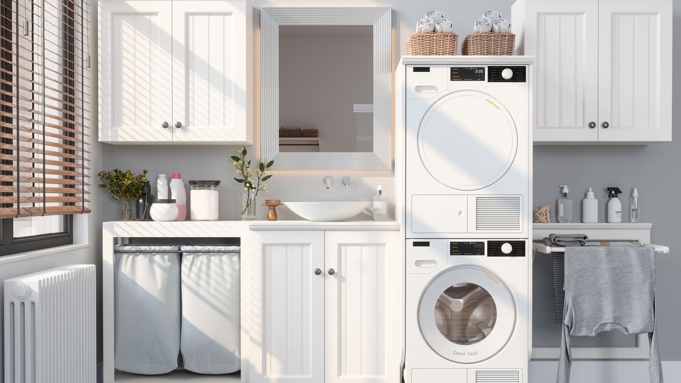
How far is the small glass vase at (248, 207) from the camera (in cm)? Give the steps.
Edges: (248, 191), (247, 220)
Actual size ≈ 16.5 cm
Size in the image = sqrt((248 - 247)^2 + (220 - 191)^2) = 29 px
Focal length ≈ 450 px
Depth = focal length * actual size / size in the image = 450 * 16.5 / 29 = 256.0 cm
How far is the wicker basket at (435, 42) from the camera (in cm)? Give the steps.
Edges: (406, 44), (457, 43)
Actual size ≈ 25.5 cm
Size in the image = sqrt((457 - 406)^2 + (44 - 43)^2) = 51 px
Depth = focal length * actual size / size in the image = 450 * 25.5 / 51 = 225.0 cm
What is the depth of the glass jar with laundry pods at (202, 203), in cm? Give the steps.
Edges: (204, 180), (204, 220)
Actual size ≈ 22.6 cm
Size in the image = 220 - 180 = 40 px
Depth = focal length * actual size / size in the image = 450 * 22.6 / 40 = 254.2 cm
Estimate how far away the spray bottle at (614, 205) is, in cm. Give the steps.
Edges: (614, 187), (614, 223)
Actual size ≈ 20.8 cm
Size in the image = 223 - 187 = 36 px
Depth = focal length * actual size / size in the image = 450 * 20.8 / 36 = 260.0 cm
